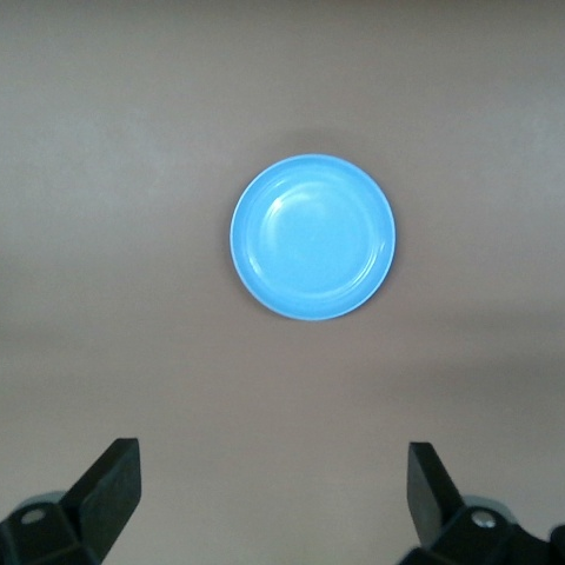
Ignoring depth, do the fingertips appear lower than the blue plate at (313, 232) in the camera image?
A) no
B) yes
B
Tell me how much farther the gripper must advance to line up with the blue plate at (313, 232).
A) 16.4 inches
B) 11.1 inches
A
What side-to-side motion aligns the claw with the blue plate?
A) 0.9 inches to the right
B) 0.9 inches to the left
A
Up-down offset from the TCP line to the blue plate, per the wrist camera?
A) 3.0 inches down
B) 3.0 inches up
B
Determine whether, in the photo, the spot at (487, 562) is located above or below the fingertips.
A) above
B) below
B
